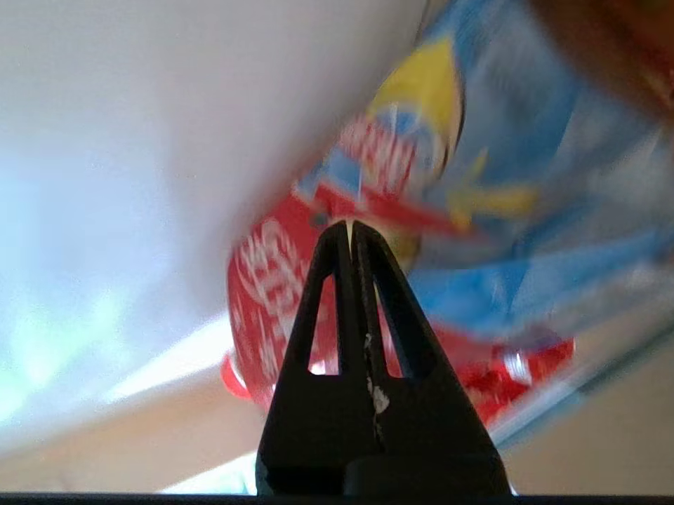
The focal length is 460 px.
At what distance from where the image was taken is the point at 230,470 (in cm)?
30.9

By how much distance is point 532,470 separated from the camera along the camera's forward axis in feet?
1.202

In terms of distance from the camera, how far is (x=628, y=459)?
388 mm

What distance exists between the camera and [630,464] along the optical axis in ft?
1.264

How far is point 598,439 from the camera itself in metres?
0.396

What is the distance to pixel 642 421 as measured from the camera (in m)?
0.417

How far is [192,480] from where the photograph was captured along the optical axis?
30.2cm
